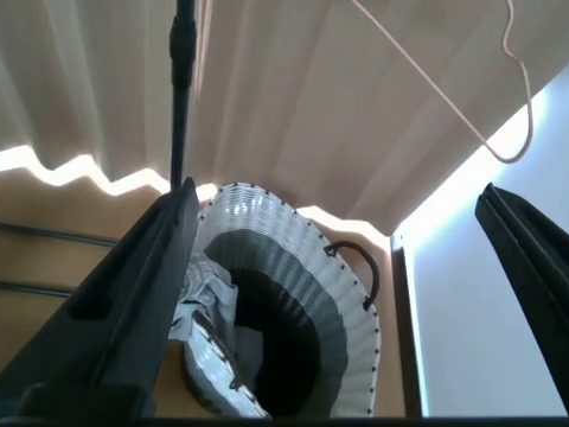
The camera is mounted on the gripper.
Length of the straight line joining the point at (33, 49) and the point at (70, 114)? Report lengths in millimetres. 199 mm
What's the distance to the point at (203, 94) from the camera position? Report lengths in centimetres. 96 cm
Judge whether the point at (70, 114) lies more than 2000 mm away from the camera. No
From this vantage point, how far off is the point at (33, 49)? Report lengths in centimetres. 81 cm
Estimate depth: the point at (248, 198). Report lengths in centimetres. 84 cm
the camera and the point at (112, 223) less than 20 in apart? No
